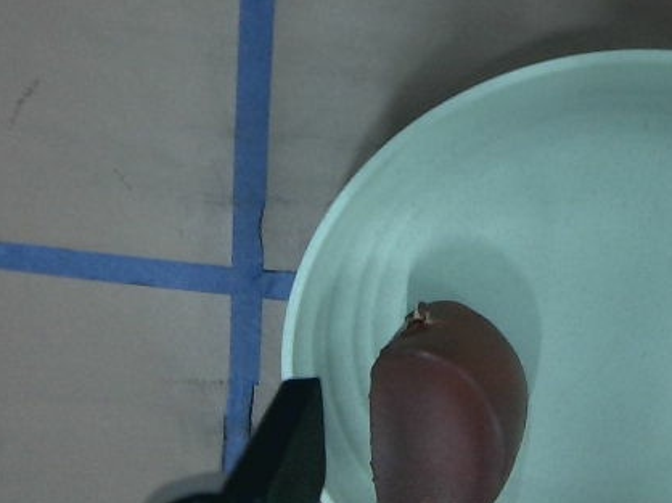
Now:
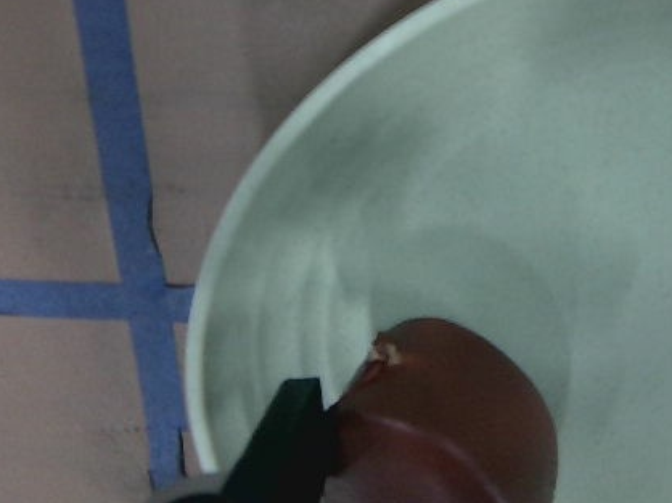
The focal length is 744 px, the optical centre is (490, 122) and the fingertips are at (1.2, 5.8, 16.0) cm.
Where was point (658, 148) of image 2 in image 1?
[608, 193]
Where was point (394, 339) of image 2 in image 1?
[428, 308]
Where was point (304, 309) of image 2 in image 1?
[361, 291]
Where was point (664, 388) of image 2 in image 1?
[607, 368]
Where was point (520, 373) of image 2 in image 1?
[508, 344]
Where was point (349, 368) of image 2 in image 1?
[384, 338]
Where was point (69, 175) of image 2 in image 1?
[212, 187]
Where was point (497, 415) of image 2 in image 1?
[490, 362]
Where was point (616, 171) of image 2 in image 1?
[579, 207]
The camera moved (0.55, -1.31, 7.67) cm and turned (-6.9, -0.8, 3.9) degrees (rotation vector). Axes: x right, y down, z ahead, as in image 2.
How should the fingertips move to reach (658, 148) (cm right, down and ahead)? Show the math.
Same point in image 1: (608, 193)
Lens distortion: small
Without the rotation = (608, 193) rotated by (6.9, 0.8, -3.9) degrees = (620, 95)
Disparity in y = 95 - 148 = -53 px
Pixels from centre = 95 - 122 = -27 px
Depth = (focal length * move down - pixels from centre * move ahead) / disparity = (744 * (-1.31) - (-27) * 7.67) / (-53) = (-974.64 - (-207.09)) / (-53) = -767.55 / (-53) = 14.5 cm
Right of the camera = (x - centre x) * depth / focal length = (658 - 490) * 14.5 / 744 = 3.3 cm
Down from the camera = (y - centre y) * depth / focal length = (148 - 122) * 14.5 / 744 = 0.5 cm
Offset = (right, down, depth) - fingertips = (3.3, 0.5, 14.5) - (1.2, 5.8, 16.0) = (2.1, -5.3, -1.5) cm
If I closed now, would that point be between the fingertips? no
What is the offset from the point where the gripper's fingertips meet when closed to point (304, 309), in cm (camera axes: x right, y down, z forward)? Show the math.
Same point in image 1: (361, 291)
Lens distortion: small
Without the rotation = (361, 291) rotated by (6.9, 0.8, -3.9) degrees = (383, 206)
Disparity in y = 206 - 309 = -103 px
Pixels from centre = 206 - 122 = 84 px
Depth = (focal length * move down - pixels from centre * move ahead) / disparity = (744 * (-1.31) - 84 * 7.67) / (-103) = (-974.64 - 644.28) / (-103) = -1618.92 / (-103) = 15.7 cm
Right of the camera = (x - centre x) * depth / focal length = (304 - 490) * 15.7 / 744 = -3.9 cm
Down from the camera = (y - centre y) * depth / focal length = (309 - 122) * 15.7 / 744 = 3.9 cm
Offset = (right, down, depth) - fingertips = (-3.9, 3.9, 15.7) - (1.2, 5.8, 16.0) = (-5.1, -1.9, -0.3) cm
If I closed now, would that point be between the fingertips? no
